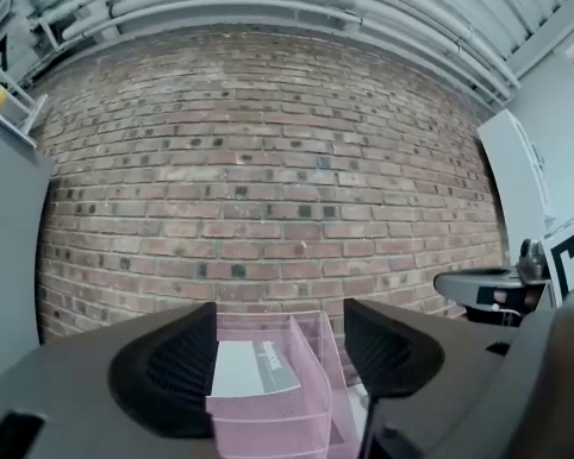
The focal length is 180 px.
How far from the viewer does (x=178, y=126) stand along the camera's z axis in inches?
20.66

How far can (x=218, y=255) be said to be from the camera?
19.36 inches

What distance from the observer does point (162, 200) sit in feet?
1.592

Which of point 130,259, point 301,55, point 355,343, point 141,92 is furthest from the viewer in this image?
point 301,55

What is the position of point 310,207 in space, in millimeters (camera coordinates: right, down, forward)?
(72, -68, 552)

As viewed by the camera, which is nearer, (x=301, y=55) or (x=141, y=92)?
(x=141, y=92)

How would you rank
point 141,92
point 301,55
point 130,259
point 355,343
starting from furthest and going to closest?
point 301,55 > point 141,92 > point 130,259 > point 355,343

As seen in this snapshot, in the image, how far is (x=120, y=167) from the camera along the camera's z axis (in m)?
0.473

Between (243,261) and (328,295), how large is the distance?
269 mm

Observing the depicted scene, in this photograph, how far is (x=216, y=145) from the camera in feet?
1.757

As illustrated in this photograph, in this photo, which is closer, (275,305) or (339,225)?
(275,305)

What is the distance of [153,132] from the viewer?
508 millimetres

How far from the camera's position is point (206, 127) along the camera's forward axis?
540 millimetres

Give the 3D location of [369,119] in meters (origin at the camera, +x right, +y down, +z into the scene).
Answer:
(0.363, -0.470, 0.657)

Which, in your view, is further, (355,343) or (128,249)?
(128,249)

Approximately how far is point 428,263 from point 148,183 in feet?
3.415

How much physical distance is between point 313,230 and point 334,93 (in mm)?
623

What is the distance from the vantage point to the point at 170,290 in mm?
454

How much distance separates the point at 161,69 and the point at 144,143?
1.522 feet

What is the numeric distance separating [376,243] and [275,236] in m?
0.338

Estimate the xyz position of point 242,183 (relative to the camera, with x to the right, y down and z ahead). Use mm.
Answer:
(-138, -141, 530)

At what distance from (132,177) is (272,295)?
0.598m

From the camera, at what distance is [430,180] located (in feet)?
2.167
